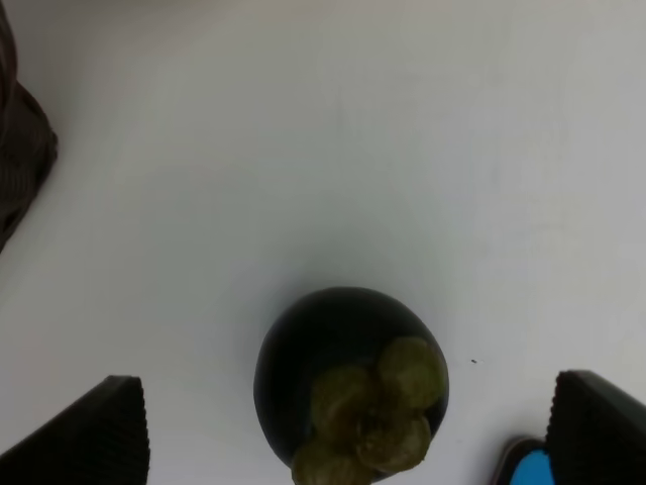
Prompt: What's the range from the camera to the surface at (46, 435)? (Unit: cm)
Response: 8.9 centimeters

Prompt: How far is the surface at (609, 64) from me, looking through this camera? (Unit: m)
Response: 0.217 meters

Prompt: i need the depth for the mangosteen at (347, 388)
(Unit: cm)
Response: 17.0 centimeters

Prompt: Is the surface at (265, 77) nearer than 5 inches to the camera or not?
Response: no

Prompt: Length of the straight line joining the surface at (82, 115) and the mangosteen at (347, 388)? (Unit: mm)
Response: 138 millimeters

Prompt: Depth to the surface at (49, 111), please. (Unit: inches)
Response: 8.8 inches

